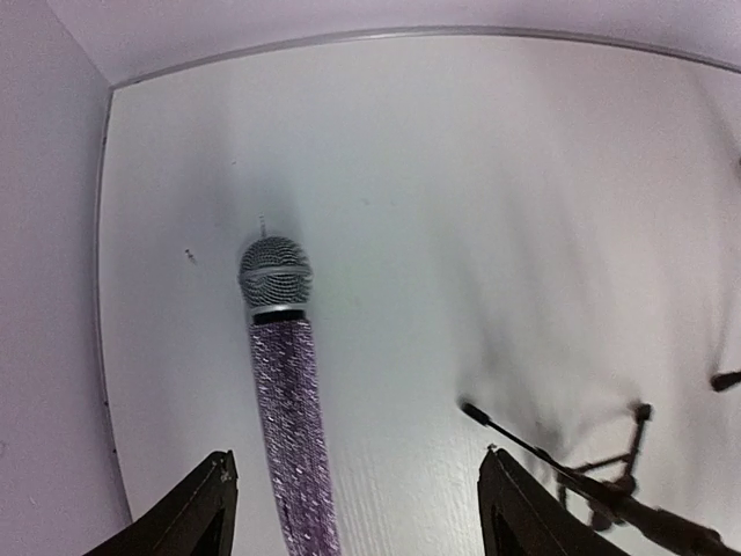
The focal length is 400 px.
Q1. Under 300 millimeters from my fingertips to the glittery purple microphone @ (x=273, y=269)? Answer yes or no.
A1. yes

